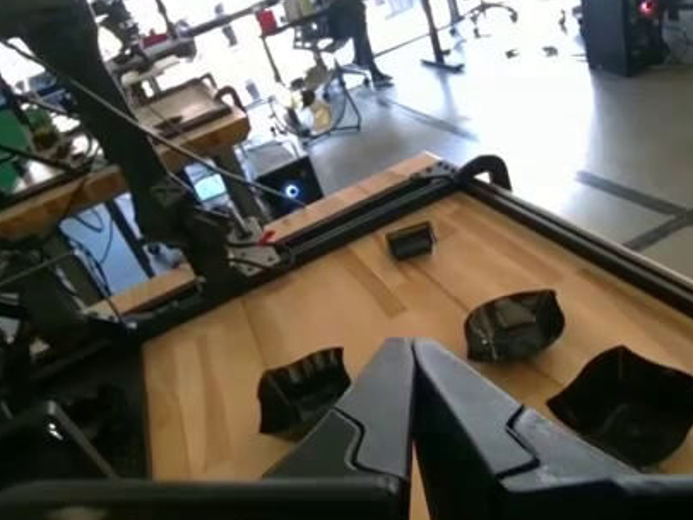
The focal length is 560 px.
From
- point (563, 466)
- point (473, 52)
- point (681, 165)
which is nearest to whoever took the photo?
point (563, 466)

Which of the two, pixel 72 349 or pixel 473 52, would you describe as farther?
pixel 473 52

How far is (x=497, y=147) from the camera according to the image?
303.8 centimetres

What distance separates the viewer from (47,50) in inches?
22.74

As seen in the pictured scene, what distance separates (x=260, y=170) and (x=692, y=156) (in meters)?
1.832

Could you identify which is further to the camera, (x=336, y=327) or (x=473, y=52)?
(x=473, y=52)

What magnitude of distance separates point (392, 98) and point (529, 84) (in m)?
1.142

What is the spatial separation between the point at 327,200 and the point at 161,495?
906mm

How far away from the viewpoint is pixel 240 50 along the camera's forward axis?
4.089 metres

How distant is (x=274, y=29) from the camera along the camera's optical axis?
4.039 metres

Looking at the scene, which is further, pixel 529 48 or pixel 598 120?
pixel 529 48

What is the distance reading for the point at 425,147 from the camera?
337.6cm

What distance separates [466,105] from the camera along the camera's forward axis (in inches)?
148.31

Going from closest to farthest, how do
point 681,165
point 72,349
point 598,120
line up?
point 72,349, point 681,165, point 598,120

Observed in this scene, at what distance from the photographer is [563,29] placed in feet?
13.898

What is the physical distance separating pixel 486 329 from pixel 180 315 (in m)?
0.428

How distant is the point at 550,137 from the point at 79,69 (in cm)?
274.7

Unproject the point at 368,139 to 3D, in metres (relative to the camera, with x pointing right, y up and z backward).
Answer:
(0.156, 0.815, -3.791)

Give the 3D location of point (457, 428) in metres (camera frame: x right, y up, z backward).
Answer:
(0.015, -0.023, -0.075)

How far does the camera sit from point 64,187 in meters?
1.638

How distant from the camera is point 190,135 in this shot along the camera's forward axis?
168.3 centimetres

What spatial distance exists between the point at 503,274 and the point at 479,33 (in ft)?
16.206

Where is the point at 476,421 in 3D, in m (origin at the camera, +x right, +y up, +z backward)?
(0.017, -0.021, -0.072)
